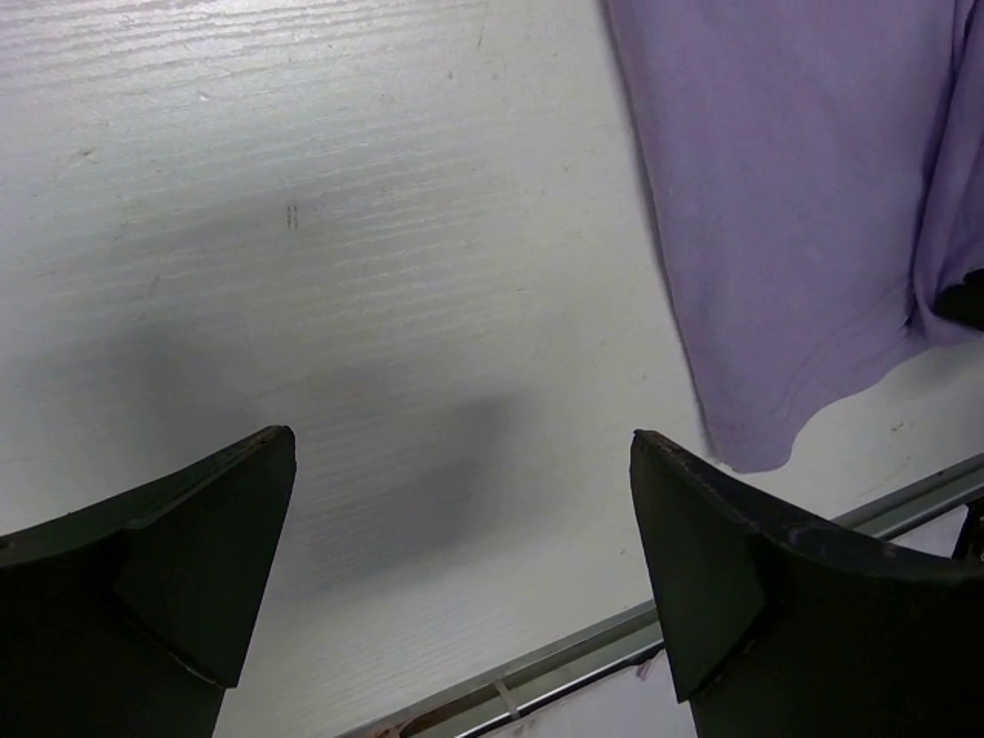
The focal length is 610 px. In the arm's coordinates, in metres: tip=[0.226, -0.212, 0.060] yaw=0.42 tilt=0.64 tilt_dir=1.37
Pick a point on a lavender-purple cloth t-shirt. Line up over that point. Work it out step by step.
Lavender-purple cloth t-shirt: pixel (811, 131)
Going straight down, the gripper lands at: (403, 374)
Offset right in the image ≈ 0.151 m
Offset up in the image ≈ 0.073 m
Image right, in the arm's axes = (cos(yaw), sin(yaw)) = (cos(0.42), sin(0.42)) = (0.913, 0.408)
Image up, in the arm's axes = (-sin(yaw), cos(yaw)) = (-0.408, 0.913)
Move = offset right × image right + offset up × image up = 0.151 × (0.913, 0.408) + 0.073 × (-0.408, 0.913) = (0.108, 0.128) m
New position = tip + move = (0.226, -0.212) + (0.108, 0.128) = (0.334, -0.084) m
Length of the move = √(0.108² + 0.128²) = 0.167 m
Already lined up (within 0.02 m)? 0.167 ≥ 0.02, so no
